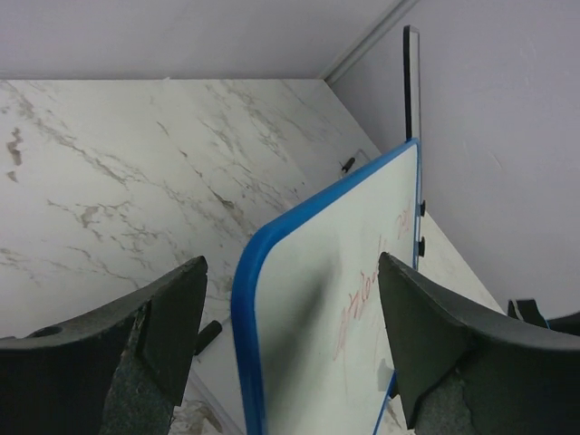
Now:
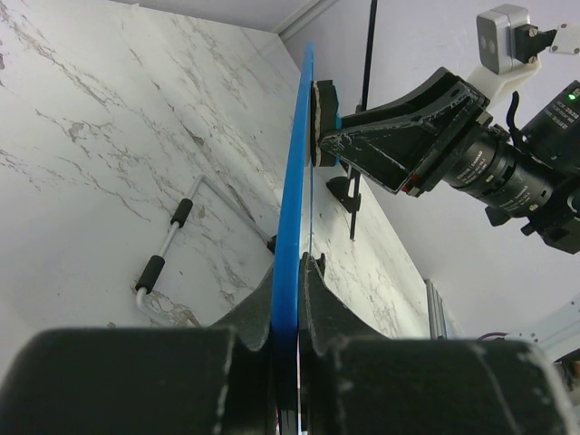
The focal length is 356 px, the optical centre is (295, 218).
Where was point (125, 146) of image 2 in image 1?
[143, 223]
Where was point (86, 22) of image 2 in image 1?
[113, 104]
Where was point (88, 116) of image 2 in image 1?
[104, 198]
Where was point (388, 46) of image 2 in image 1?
[442, 73]
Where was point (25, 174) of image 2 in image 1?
[27, 270]
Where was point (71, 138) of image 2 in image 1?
[82, 224]
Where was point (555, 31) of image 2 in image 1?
moved
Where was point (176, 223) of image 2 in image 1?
hidden
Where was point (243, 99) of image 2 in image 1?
[282, 151]
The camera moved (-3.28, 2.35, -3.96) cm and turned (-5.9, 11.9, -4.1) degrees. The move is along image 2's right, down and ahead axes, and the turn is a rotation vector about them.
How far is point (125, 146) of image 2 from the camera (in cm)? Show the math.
Same point in image 1: (143, 223)
Lens distortion: small
Without the rotation = (143, 223) rotated by (5.9, -11.9, 4.1) degrees = (46, 169)
Disparity in x = 46 − 125 = -79 px
Pixels from centre = 46 − 295 = -249 px
Depth = (focal length × move right − pixels from centre × move ahead) ÷ disparity = (356 × (-3.28) − (-249) × (-3.96)) ÷ (-79) = (-1167.68 − 986.04) ÷ (-79) = -2153.72 ÷ (-79) = 27.3 cm
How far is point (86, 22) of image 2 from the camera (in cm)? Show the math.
Same point in image 1: (113, 104)
Lens distortion: small
Without the rotation = (113, 104) rotated by (5.9, -11.9, 4.1) degrees = (8, 23)
Disparity in x = 8 − 86 = -78 px
Pixels from centre = 8 − 295 = -287 px
Depth = (focal length × move right − pixels from centre × move ahead) ÷ disparity = (356 × (-3.28) − (-287) × (-3.96)) ÷ (-78) = (-1167.68 − 1136.52) ÷ (-78) = -2304.2 ÷ (-78) = 29.5 cm
